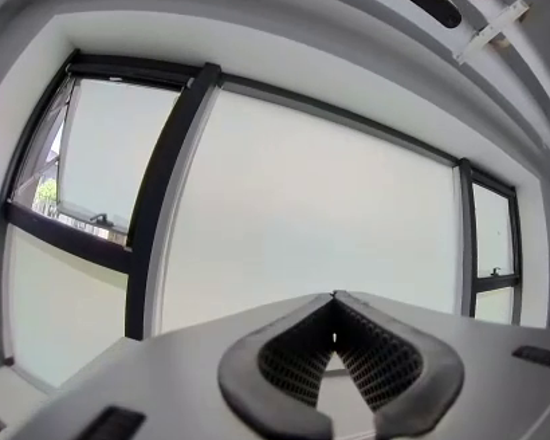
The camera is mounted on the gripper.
Prompt: How far is point (162, 248) from me, looking through this camera (millimetres)?
Response: Roughly 780 millimetres.

Prompt: Give the depth of point (381, 43) relative to the camera. In millimetres, please.
Response: Looks like 658 millimetres.

Prompt: Tell me how far into the scene point (370, 189) sits, measured from the camera. In millimetres, please.
Response: About 932 millimetres.

Prompt: How far is point (486, 62) from me, looking through this camera (millimetres)?
Response: Its depth is about 440 millimetres.

Prompt: Distance from point (238, 298) to point (370, 189) (millimetres)?
Response: 789 millimetres or so.

Prompt: How far away does point (145, 240) sit from the point where this was shot (millimetres)?
Response: About 705 millimetres.

